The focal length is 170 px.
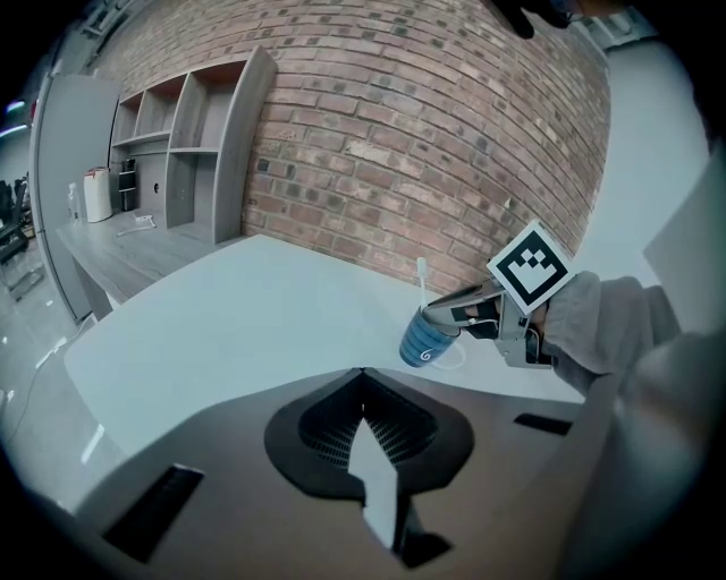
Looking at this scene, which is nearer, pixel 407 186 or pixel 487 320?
pixel 487 320

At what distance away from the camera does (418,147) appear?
0.387 m

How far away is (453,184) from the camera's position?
427 mm

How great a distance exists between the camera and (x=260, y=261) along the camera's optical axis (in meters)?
0.398

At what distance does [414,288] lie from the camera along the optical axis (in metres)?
0.572

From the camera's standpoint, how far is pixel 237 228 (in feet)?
1.632

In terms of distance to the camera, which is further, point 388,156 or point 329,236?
point 329,236

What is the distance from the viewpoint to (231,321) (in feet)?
0.758

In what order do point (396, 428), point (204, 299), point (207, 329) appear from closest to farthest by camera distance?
point (396, 428)
point (207, 329)
point (204, 299)

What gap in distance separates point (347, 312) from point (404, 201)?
36.1 cm

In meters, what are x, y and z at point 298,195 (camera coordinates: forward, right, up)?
(0.469, -0.194, 0.286)

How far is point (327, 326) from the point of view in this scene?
300 millimetres

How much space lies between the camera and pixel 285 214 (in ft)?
1.636

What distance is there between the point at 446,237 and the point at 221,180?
68.4cm

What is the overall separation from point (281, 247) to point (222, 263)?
19.4 cm

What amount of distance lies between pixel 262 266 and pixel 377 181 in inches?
15.18

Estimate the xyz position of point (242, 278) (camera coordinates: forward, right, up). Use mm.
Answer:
(322, -256, 23)

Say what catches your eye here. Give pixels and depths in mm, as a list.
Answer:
- blue cup (427,341): 229 mm
- white worktop (226,330): 214 mm
